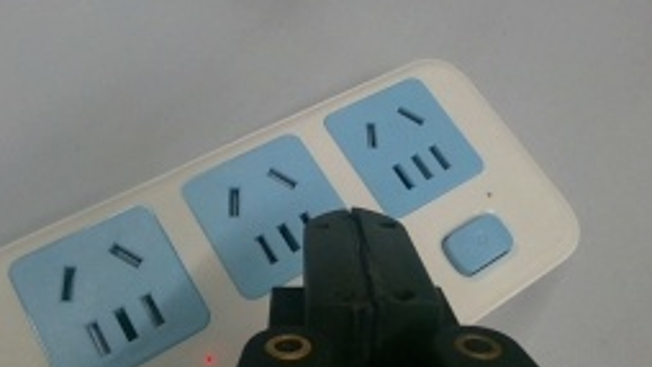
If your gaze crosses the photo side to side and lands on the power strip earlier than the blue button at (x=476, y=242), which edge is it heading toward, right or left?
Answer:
Right
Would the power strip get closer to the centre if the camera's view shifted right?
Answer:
No
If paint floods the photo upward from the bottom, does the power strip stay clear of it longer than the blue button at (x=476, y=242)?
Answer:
No
